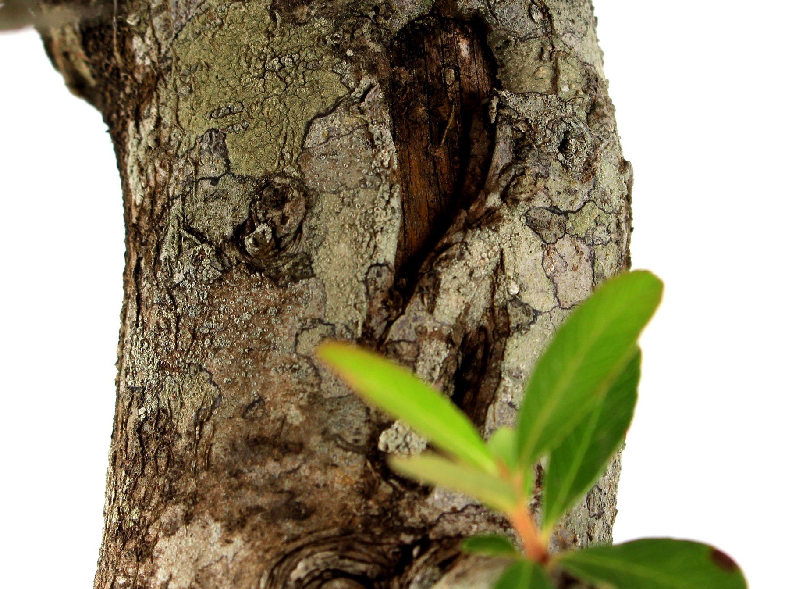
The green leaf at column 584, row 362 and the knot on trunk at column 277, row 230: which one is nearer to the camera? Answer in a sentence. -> Of the knot on trunk at column 277, row 230 and the green leaf at column 584, row 362, the one nearer the lens is the green leaf.
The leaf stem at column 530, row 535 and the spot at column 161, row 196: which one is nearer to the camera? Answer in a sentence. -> Of the spot at column 161, row 196 and the leaf stem at column 530, row 535, the one nearer the lens is the leaf stem at column 530, row 535.
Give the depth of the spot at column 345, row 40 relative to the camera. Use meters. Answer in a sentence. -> The range from the camera to the spot at column 345, row 40 is 0.254 meters.
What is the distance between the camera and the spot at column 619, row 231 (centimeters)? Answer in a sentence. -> The spot at column 619, row 231 lies at roughly 25.3 centimeters from the camera.
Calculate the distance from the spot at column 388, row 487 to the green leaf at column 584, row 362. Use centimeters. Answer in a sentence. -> The spot at column 388, row 487 and the green leaf at column 584, row 362 sit about 6.1 centimeters from each other.
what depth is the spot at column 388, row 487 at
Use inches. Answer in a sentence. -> From the viewpoint of this photo, the spot at column 388, row 487 is 8.6 inches away.
